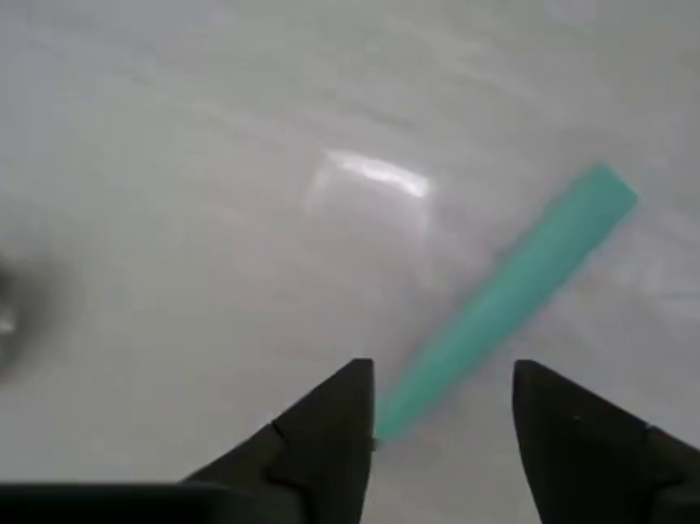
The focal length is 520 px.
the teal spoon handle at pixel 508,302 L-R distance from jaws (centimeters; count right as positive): +2.7
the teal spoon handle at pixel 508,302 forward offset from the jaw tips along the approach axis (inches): 2.7
